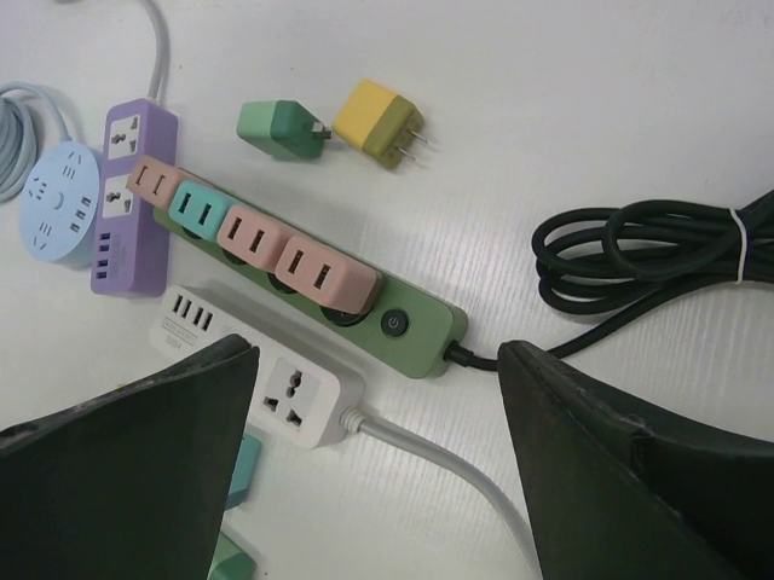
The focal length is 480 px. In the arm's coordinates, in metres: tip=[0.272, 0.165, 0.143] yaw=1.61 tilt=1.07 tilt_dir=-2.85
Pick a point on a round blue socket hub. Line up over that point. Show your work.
Round blue socket hub: pixel (61, 193)
Where the gripper would land: (469, 350)
Gap right in the image ≈ -0.348 m
Gap up in the image ≈ 0.132 m
Image right, in the arm's axes = (cos(yaw), sin(yaw)) = (cos(1.61), sin(1.61)) = (-0.039, 0.999)
Image up, in the arm's axes = (-sin(yaw), cos(yaw)) = (-0.999, -0.039)
Move = gap right * image right + gap up * image up = -0.348 * (-0.039, 0.999) + 0.132 * (-0.999, -0.039) = (-0.118, -0.353) m
Goal = tip + move = (0.272, 0.165) + (-0.118, -0.353) = (0.154, -0.188) m
Length of the move = sqrt((-0.118)^2 + (-0.353)^2) = 0.372 m
Already lined up (within 0.02 m)? 0.372 >= 0.02, so no
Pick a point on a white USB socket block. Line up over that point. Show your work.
White USB socket block: pixel (305, 392)
Where the gripper would land: (469, 350)
Gap right in the image ≈ -0.095 m
Gap up in the image ≈ -0.025 m
Image right, in the arm's axes = (cos(yaw), sin(yaw)) = (cos(1.61), sin(1.61)) = (-0.039, 0.999)
Image up, in the arm's axes = (-sin(yaw), cos(yaw)) = (-0.999, -0.039)
Move = gap right * image right + gap up * image up = -0.095 * (-0.039, 0.999) + (-0.025) * (-0.999, -0.039) = (0.029, -0.094) m
Goal = tip + move = (0.272, 0.165) + (0.029, -0.094) = (0.301, 0.071) m
Length of the move = sqrt(0.029^2 + (-0.094)^2) = 0.098 m
Already lined up (within 0.02 m)? 0.098 >= 0.02, so no
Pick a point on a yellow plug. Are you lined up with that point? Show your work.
Yellow plug: pixel (377, 121)
Where the gripper would land: (469, 350)
Gap right in the image ≈ -0.052 m
Gap up in the image ≈ 0.138 m
Image right, in the arm's axes = (cos(yaw), sin(yaw)) = (cos(1.61), sin(1.61)) = (-0.039, 0.999)
Image up, in the arm's axes = (-sin(yaw), cos(yaw)) = (-0.999, -0.039)
Move = gap right * image right + gap up * image up = -0.052 * (-0.039, 0.999) + 0.138 * (-0.999, -0.039) = (-0.136, -0.057) m
Goal = tip + move = (0.272, 0.165) + (-0.136, -0.057) = (0.136, 0.108) m
Length of the move = sqrt((-0.136)^2 + (-0.057)^2) = 0.147 m
Lined up (within 0.02 m)? 0.147 >= 0.02, so no
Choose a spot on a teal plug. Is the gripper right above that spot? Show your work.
Teal plug: pixel (278, 127)
Where the gripper would land: (469, 350)
Gap right in the image ≈ -0.115 m
Gap up in the image ≈ 0.141 m
Image right, in the arm's axes = (cos(yaw), sin(yaw)) = (cos(1.61), sin(1.61)) = (-0.039, 0.999)
Image up, in the arm's axes = (-sin(yaw), cos(yaw)) = (-0.999, -0.039)
Move = gap right * image right + gap up * image up = -0.115 * (-0.039, 0.999) + 0.141 * (-0.999, -0.039) = (-0.136, -0.120) m
Goal = tip + move = (0.272, 0.165) + (-0.136, -0.120) = (0.136, 0.045) m
Length of the move = sqrt((-0.136)^2 + (-0.120)^2) = 0.181 m
Lined up (within 0.02 m)? 0.181 >= 0.02, so no
